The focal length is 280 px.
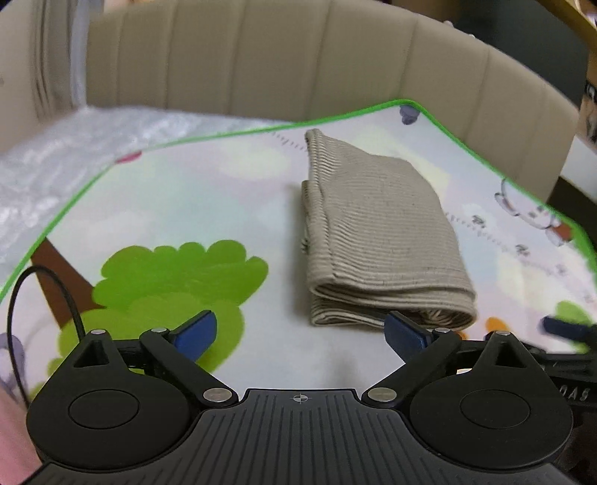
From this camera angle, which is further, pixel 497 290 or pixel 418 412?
pixel 497 290

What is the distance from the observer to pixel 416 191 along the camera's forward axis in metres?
0.25

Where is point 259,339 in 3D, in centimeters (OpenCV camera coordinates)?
(-2.9, 6.7, 20.0)

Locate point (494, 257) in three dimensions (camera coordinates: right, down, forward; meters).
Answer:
(0.272, 0.012, 0.321)

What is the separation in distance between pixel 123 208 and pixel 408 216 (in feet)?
0.98

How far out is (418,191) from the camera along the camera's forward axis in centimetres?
25.0

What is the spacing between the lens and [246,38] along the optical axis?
0.48 meters

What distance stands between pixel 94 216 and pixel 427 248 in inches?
13.40

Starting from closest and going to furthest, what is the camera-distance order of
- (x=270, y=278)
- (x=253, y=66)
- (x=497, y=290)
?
(x=270, y=278)
(x=497, y=290)
(x=253, y=66)

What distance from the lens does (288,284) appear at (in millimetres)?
244

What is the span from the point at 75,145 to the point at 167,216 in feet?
1.21

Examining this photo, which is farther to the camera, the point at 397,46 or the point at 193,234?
the point at 397,46

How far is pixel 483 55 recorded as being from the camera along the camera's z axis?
1.318 feet

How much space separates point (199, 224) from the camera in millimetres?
278

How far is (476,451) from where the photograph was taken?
37 mm

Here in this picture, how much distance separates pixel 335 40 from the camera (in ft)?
1.51

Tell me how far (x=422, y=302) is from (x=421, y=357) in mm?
125

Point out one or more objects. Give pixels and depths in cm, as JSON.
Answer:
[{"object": "play mat", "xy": [179, 194], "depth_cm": 30.5}]
